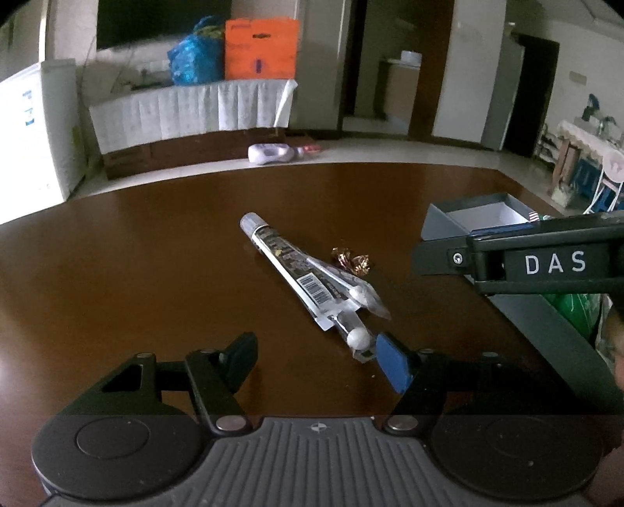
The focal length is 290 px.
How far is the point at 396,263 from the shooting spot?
26.7 centimetres

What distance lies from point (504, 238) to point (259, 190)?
30.6 cm

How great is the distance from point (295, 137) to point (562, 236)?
2076 mm

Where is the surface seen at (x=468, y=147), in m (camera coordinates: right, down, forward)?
(1.689, -1.312, 2.740)

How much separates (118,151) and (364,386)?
185.5 centimetres

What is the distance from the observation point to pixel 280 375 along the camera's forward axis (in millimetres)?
171

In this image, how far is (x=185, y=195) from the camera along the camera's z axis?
333mm

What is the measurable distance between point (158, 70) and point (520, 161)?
3.991 meters

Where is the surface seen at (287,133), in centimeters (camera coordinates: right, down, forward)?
(-22.8, -98.1, 202.1)

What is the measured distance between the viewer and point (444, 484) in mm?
38

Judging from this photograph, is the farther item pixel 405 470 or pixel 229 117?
pixel 229 117

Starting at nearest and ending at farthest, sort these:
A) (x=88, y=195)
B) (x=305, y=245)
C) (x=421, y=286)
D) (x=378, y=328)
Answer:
(x=378, y=328) → (x=421, y=286) → (x=305, y=245) → (x=88, y=195)

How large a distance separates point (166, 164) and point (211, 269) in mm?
1657

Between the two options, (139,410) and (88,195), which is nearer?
(139,410)

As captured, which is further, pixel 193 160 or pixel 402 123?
pixel 402 123

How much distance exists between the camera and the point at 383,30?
8.577 ft

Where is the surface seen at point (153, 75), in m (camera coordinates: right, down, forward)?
(-1.122, -1.298, 1.433)

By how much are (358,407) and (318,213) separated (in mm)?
217

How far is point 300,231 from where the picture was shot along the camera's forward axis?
29.0cm

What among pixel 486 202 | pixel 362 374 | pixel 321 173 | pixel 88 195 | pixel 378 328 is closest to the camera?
pixel 362 374

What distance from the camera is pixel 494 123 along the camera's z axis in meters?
2.662

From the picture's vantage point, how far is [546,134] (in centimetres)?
297.8

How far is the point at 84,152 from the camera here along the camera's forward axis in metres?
1.432
